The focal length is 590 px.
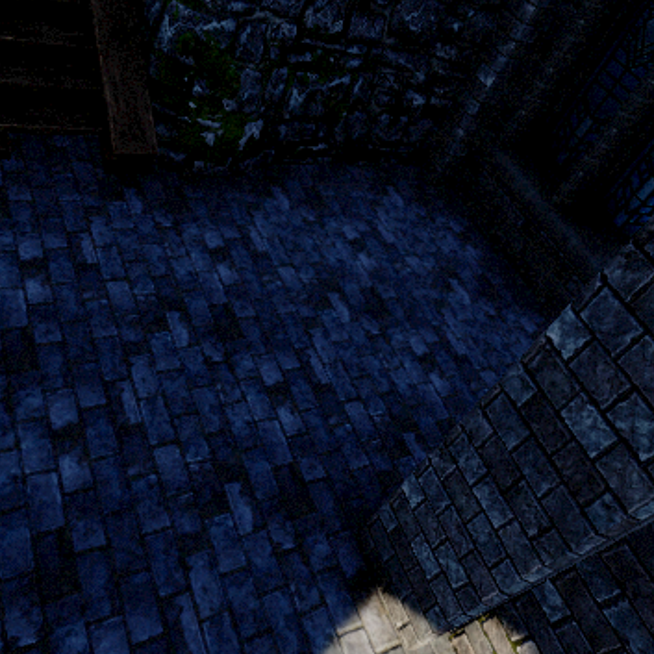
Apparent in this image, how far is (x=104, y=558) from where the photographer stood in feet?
11.6

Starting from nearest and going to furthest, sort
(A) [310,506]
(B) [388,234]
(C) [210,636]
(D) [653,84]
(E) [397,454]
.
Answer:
(C) [210,636] → (A) [310,506] → (E) [397,454] → (D) [653,84] → (B) [388,234]

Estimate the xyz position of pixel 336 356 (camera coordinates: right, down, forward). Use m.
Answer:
(0.09, 0.24, 5.07)

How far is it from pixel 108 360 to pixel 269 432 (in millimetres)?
1271

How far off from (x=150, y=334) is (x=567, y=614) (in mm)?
3307

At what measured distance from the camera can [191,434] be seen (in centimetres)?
419

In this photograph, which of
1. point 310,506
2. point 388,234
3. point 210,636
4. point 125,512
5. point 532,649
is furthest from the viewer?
point 388,234

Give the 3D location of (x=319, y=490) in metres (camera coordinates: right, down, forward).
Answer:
(-0.04, 1.14, 4.25)

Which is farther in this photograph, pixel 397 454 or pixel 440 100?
pixel 440 100

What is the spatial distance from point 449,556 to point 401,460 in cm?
137

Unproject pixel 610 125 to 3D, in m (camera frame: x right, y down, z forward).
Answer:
(2.67, -1.91, 5.39)

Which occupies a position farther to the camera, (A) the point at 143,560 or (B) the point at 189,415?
(B) the point at 189,415

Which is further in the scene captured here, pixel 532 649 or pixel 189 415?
pixel 189 415

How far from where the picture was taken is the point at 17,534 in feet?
11.4

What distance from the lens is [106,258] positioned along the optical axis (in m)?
4.91

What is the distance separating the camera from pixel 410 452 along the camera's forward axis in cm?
470

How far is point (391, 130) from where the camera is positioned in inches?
273

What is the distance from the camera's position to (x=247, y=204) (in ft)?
19.4

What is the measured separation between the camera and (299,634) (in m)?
3.62

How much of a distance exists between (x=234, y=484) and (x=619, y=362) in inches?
106

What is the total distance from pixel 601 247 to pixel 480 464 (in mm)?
3872

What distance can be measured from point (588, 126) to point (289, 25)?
3.27 meters

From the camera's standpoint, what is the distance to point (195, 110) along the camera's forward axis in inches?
216
